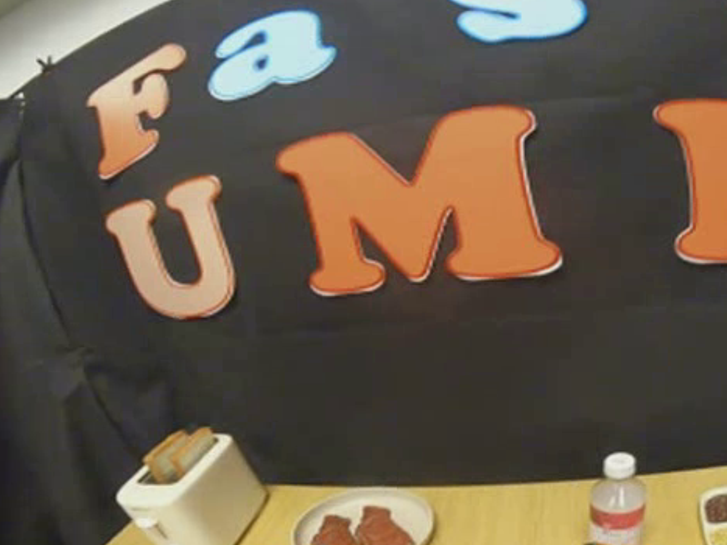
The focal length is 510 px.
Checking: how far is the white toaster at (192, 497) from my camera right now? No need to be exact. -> 58 centimetres.
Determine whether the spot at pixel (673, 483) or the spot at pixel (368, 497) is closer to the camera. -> The spot at pixel (673, 483).
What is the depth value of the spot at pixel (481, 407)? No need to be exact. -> 68 centimetres.
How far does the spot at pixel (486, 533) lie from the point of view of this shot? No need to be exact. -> 56 centimetres.
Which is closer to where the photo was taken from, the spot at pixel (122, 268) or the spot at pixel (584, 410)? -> The spot at pixel (584, 410).
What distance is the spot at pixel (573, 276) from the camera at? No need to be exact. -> 61 centimetres.
